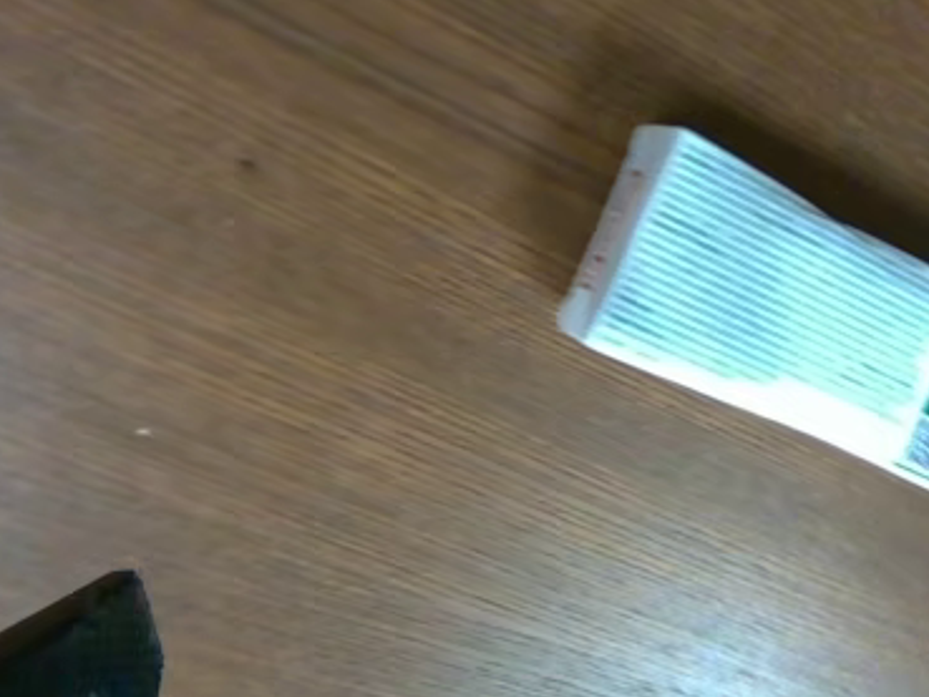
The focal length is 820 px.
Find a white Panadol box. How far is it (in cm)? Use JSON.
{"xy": [738, 295], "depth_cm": 18.0}
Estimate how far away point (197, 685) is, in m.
0.205
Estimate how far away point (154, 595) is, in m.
0.198
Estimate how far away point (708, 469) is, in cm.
22.2
